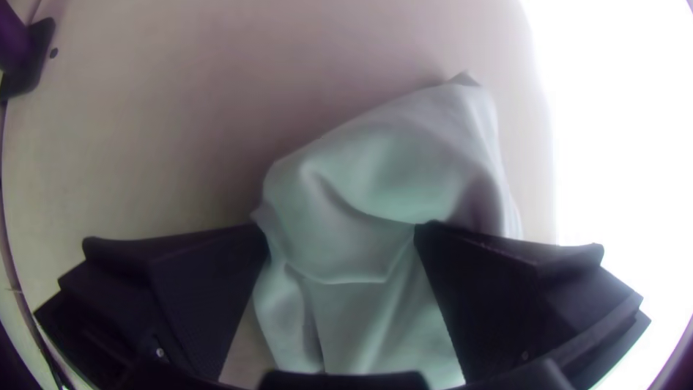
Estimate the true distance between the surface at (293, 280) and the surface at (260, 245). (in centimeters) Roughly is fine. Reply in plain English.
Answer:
Between the surface at (293, 280) and the surface at (260, 245), the distance is 2 cm.
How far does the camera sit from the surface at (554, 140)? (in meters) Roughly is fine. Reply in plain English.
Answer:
The z-distance from the camera to the surface at (554, 140) is 0.38 m.
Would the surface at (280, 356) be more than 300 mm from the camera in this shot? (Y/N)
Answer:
N
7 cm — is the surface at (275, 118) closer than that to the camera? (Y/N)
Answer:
N
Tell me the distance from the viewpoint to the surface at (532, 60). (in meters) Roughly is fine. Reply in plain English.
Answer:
The distance from the camera to the surface at (532, 60) is 0.32 m.
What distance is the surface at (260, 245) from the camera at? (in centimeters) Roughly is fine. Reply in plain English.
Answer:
The distance from the camera to the surface at (260, 245) is 9 cm.
